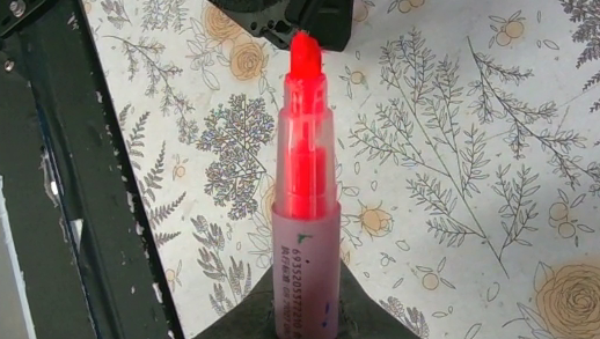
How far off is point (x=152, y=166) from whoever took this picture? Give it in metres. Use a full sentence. From the lens, point (x=152, y=166) is about 0.369m away.
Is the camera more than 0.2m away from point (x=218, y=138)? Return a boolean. True
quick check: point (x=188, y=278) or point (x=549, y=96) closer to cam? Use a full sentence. For point (x=188, y=278) versus point (x=549, y=96), closer to the camera is point (x=549, y=96).
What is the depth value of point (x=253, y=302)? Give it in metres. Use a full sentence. Point (x=253, y=302) has a depth from the camera of 0.104m.
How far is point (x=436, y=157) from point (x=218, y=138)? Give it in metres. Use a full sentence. Point (x=436, y=157) and point (x=218, y=138) are 0.149m apart.
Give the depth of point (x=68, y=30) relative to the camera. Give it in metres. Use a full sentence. Point (x=68, y=30) sits 0.426m from the camera.
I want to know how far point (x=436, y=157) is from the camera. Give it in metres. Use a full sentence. The camera is separated from point (x=436, y=157) by 0.289m.
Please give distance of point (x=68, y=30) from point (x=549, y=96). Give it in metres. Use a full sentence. From point (x=68, y=30) to point (x=549, y=96) it is 0.369m.
